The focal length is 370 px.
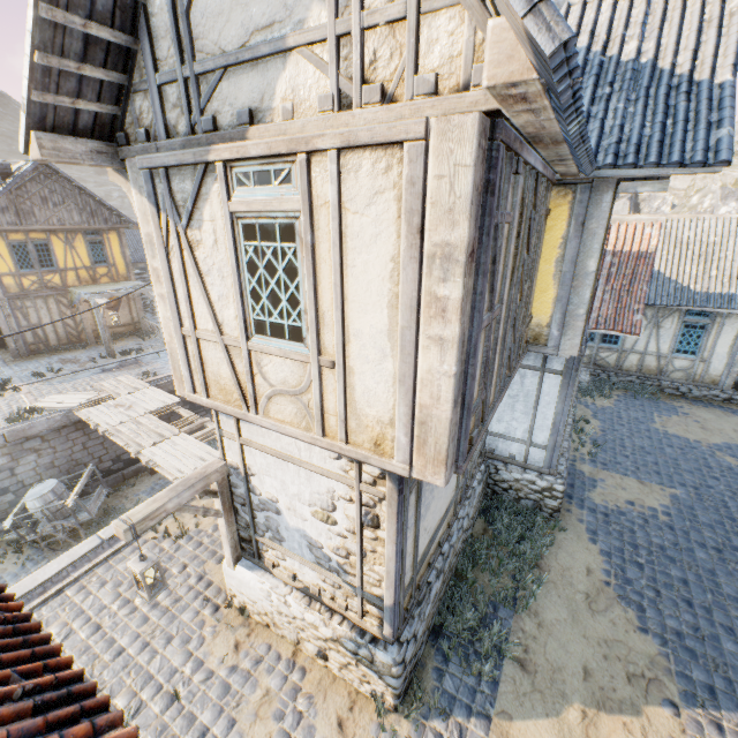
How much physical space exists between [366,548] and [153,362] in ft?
54.8

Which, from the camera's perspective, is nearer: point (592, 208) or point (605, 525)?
point (592, 208)

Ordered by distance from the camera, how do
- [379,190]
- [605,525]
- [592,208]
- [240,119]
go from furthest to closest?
[605,525]
[592,208]
[240,119]
[379,190]

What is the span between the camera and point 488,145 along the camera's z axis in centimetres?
262

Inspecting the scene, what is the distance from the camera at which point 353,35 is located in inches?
105

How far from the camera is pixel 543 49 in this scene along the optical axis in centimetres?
156

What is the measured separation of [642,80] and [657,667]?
898 centimetres

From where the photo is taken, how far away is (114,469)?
14469mm

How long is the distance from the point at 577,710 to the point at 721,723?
1.89m

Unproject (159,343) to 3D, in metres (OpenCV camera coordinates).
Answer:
(-11.57, -1.43, 20.39)

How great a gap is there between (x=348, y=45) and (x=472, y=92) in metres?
1.07

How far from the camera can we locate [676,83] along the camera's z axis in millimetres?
5441

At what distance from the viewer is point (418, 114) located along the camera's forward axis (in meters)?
2.61

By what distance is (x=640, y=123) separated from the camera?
5.36 meters

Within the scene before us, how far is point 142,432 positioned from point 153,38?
10.5 meters

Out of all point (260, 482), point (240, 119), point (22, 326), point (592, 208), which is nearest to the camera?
point (240, 119)

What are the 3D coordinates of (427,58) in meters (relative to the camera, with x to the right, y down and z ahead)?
(0.40, -2.12, 2.52)

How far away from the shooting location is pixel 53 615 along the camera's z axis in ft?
21.0

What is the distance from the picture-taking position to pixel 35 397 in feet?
46.7

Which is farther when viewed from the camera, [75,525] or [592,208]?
[75,525]

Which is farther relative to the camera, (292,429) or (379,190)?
(292,429)

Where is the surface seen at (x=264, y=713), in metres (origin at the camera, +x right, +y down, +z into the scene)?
(-1.45, 4.79, 5.13)

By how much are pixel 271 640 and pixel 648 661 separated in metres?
5.94
